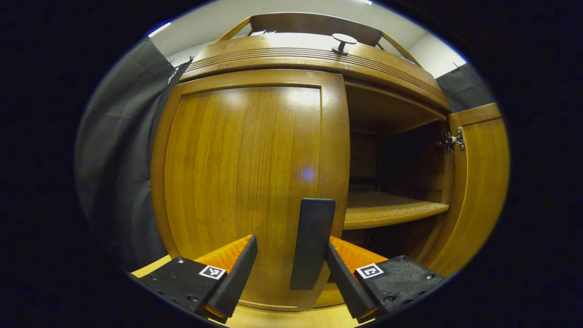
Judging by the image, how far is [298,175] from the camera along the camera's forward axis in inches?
6.26

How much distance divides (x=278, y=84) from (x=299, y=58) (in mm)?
71

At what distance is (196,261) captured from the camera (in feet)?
0.228

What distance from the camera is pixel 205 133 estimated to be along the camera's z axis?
0.526ft

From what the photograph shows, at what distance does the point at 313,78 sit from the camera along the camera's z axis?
6.31 inches

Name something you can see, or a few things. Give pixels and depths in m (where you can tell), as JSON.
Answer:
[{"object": "wooden shoe cabinet", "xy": [319, 56]}, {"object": "dark upright handle", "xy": [311, 244], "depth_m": 0.118}]

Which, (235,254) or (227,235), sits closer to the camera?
(235,254)

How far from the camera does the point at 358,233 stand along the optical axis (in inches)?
19.95

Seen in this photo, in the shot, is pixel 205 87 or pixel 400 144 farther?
pixel 400 144

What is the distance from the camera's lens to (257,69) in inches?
6.41

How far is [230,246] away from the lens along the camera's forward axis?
0.107 metres

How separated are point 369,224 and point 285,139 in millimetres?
156

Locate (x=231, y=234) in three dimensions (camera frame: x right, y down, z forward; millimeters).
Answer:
(-72, 95, 150)

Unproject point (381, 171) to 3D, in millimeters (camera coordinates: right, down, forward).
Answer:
(348, 22, 479)

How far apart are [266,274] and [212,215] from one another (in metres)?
0.118

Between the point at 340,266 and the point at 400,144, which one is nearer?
the point at 340,266

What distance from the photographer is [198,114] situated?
0.529 feet

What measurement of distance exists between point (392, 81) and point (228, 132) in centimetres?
26.6
